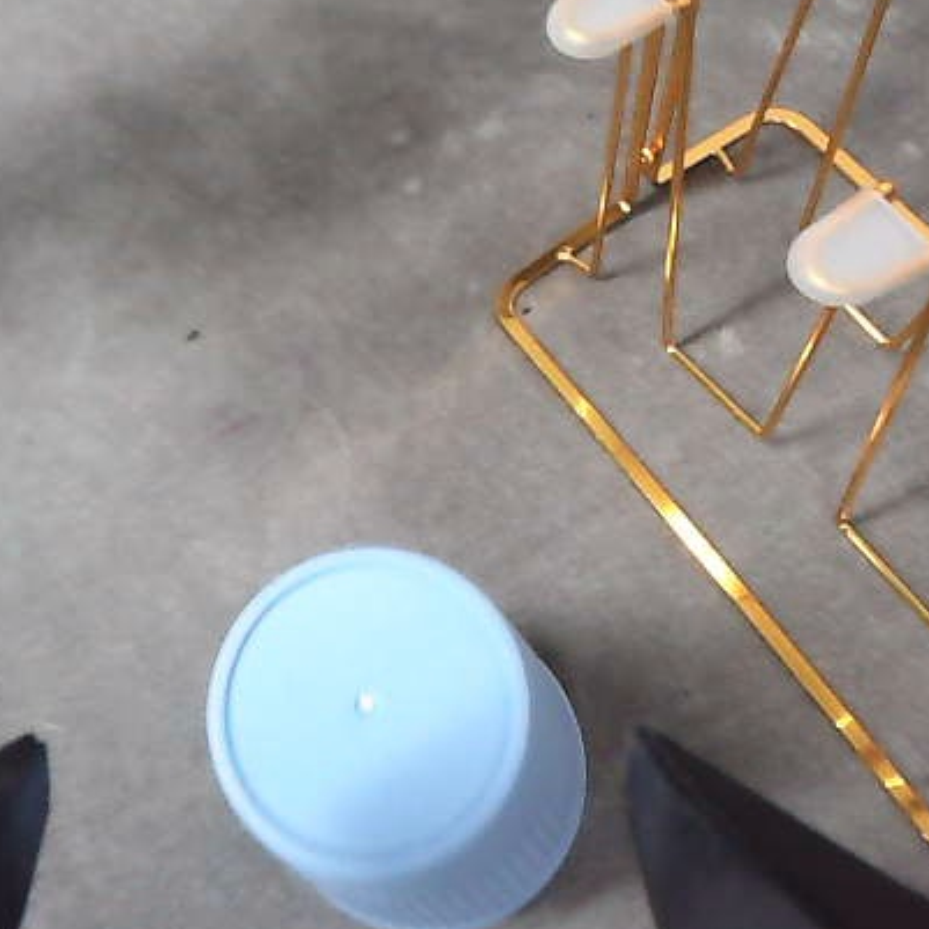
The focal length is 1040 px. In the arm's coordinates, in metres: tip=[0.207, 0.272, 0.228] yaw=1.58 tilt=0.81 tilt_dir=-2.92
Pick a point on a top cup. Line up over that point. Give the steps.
Top cup: pixel (394, 728)
Spot straight below the gripper: (411, 828)
Gap right in the picture ≈ -0.002 m
Gap up in the picture ≈ 0.016 m
Picture right, in the arm's axes = (cos(yaw), sin(yaw)) = (cos(1.58), sin(1.58)) = (-0.009, 1.000)
Picture up, in the arm's axes = (-sin(yaw), cos(yaw)) = (-1.000, -0.009)
Move = gap right × picture right + gap up × picture up = -0.002 × (-0.009, 1.000) + 0.016 × (-1.000, -0.009) = (-0.016, -0.002) m
Target = tip + move = (0.207, 0.272) + (-0.016, -0.002) = (0.191, 0.270) m
Distance to move = √((-0.016)² + (-0.002)²) = 0.016 m
Lined up before the move (within 0.02 m)? 0.016 < 0.02, so yes
